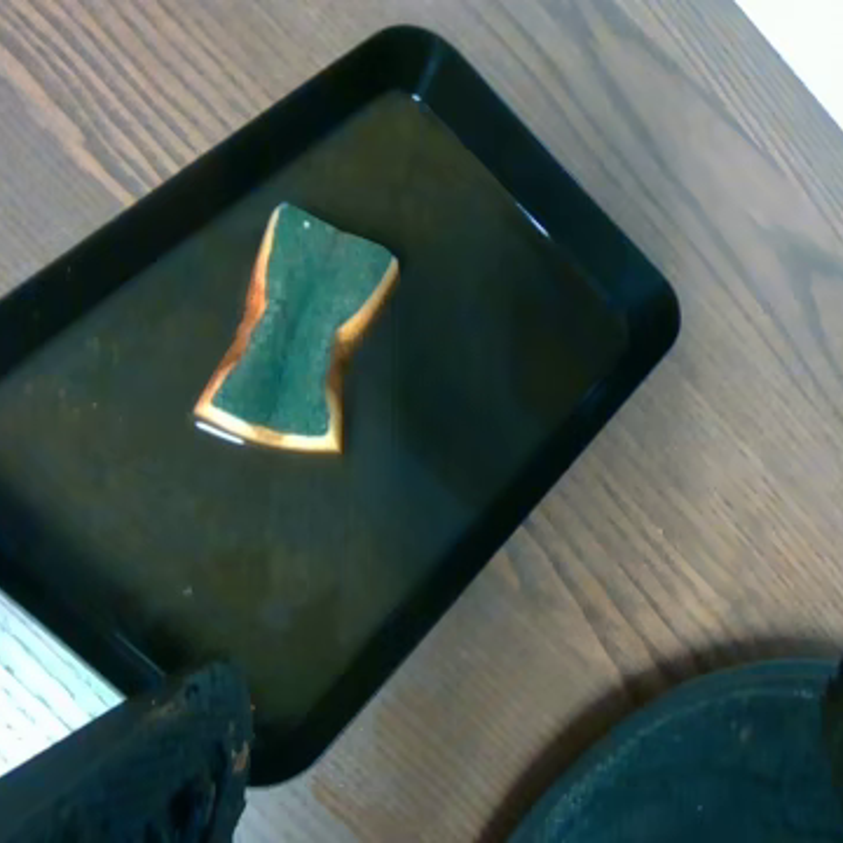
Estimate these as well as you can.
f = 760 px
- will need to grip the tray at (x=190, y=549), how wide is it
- Roughly 7.7 inches
